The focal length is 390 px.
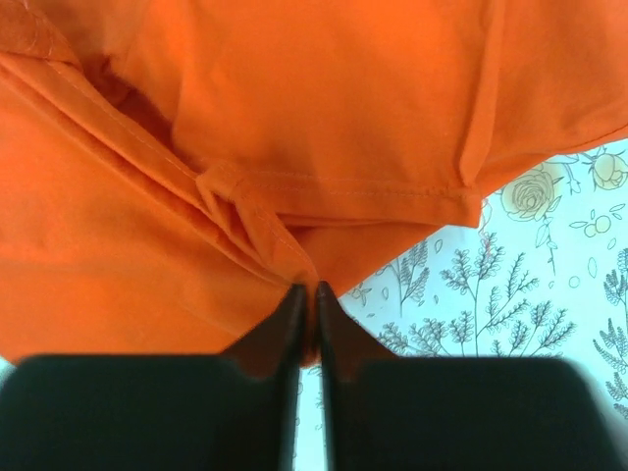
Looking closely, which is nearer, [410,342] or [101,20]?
[101,20]

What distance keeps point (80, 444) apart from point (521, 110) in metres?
0.184

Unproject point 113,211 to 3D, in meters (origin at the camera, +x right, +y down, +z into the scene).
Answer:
(-0.089, -0.013, 0.170)

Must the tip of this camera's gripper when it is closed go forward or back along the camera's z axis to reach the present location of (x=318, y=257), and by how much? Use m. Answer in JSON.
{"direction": "forward", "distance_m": 0.039}

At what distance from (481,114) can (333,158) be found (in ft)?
0.216

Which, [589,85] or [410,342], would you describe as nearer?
[589,85]

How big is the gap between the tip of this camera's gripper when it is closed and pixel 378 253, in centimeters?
5.3

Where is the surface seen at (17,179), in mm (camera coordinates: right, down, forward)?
(-136, -28, 174)

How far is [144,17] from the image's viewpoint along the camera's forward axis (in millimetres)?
163

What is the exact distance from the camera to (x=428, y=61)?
163mm

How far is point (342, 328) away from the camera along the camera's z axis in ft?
0.317

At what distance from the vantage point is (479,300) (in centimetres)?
20.4

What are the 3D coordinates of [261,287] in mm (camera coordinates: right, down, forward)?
(-23, 21, 167)

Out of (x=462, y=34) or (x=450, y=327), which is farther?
(x=450, y=327)

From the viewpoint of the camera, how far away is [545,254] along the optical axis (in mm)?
197

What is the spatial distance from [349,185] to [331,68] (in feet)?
0.169

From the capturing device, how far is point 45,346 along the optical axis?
0.656 feet

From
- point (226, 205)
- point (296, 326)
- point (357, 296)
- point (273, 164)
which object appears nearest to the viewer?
point (296, 326)

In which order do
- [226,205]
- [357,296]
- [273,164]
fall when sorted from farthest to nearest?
[357,296] > [273,164] > [226,205]

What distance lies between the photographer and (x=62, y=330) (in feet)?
0.642

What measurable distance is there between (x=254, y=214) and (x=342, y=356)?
78 millimetres

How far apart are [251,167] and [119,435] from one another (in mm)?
154

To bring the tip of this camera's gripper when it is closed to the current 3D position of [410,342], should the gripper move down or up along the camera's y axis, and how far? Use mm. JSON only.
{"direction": "down", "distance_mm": 38}

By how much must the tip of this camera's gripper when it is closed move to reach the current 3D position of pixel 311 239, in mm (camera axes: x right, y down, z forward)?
(0, -19, 38)

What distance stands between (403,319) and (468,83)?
0.120 metres

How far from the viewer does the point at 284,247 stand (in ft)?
0.475

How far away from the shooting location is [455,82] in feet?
0.540
